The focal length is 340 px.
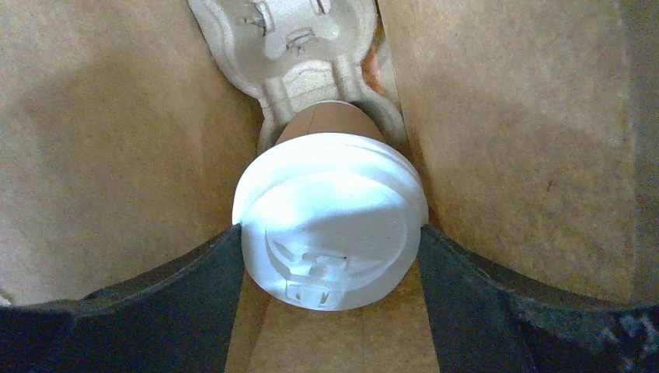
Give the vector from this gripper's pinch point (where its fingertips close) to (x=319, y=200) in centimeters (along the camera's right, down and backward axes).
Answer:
(-0.5, -1.5, 1.8)

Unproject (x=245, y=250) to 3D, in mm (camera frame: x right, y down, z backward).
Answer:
(-37, 25, -142)

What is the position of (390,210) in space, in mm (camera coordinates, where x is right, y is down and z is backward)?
(23, 8, -133)

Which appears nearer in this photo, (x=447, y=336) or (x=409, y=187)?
(x=447, y=336)

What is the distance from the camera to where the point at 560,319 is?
0.177 feet

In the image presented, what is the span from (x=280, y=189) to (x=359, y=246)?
0.042 metres

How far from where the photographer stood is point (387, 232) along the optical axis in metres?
0.139

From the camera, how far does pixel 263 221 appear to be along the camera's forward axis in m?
0.136

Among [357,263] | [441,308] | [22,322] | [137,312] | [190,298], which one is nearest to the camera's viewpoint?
[22,322]

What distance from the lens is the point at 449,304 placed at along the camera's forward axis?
0.349 feet

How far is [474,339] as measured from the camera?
0.286 feet

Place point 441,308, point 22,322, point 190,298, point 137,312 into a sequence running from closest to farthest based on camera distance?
point 22,322 < point 137,312 < point 190,298 < point 441,308

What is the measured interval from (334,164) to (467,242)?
73 millimetres

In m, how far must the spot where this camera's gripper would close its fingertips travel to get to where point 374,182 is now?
0.036

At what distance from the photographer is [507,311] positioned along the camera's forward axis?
71mm

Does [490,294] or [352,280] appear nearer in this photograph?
[490,294]

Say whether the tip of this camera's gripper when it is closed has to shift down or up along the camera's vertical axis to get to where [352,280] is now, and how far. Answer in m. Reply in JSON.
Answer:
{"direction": "down", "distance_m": 0.022}

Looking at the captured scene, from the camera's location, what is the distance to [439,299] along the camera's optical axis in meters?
0.116

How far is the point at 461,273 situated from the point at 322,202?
0.188 feet

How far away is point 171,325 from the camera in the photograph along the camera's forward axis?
0.263 feet

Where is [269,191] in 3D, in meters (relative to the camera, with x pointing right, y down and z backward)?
(-0.024, 0.000, -0.128)

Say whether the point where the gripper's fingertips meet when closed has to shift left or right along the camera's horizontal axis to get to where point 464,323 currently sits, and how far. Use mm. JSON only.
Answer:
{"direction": "right", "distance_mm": 38}

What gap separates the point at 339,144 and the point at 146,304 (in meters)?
0.081

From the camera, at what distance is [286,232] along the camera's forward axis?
139 mm

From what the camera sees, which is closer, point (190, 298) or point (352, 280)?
point (190, 298)
